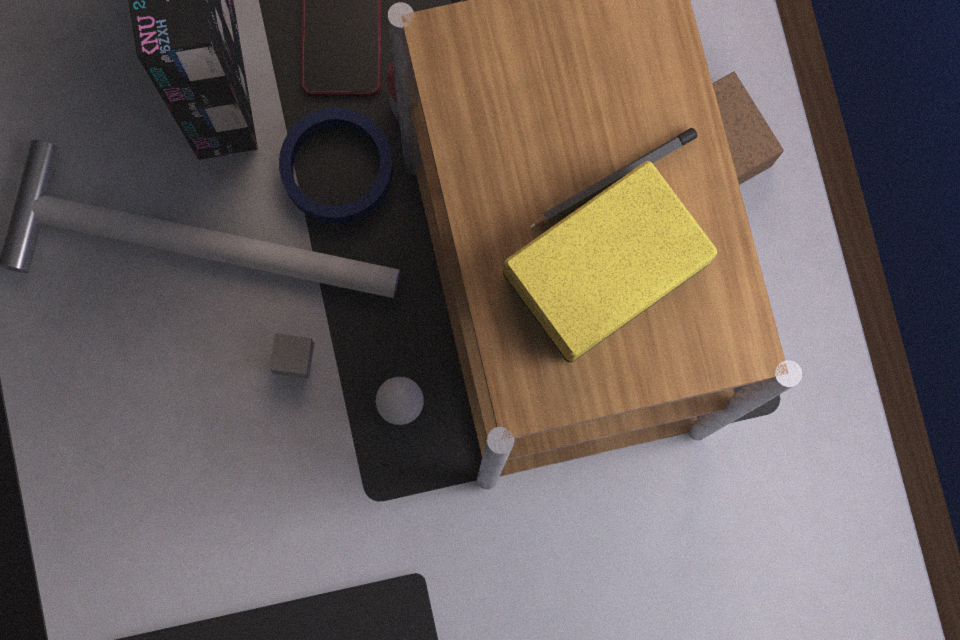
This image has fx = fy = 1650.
Farther one, pixel column 385, row 521 or the pencil at column 615, row 177? pixel column 385, row 521
Farther one, pixel column 301, row 375 or pixel column 680, row 327? pixel column 301, row 375
Farther one, pixel column 375, row 79 or pixel column 831, row 72? pixel column 831, row 72
Does the block at column 292, row 356 sit beyond the 0.6 m mark from the camera? (yes/no) yes
how far away is the block at column 292, row 356 from the pencil at column 615, row 177
In m, please. 0.43 m
How far away does the ball at column 399, row 400 sit from the point where this was shot in m? 1.35 m
I'd like to know the distance between pixel column 680, row 327 and the ball at column 399, row 400. In m, please. 0.39 m
Estimate depth: pixel column 44, row 183. In m, please. 1.40 m
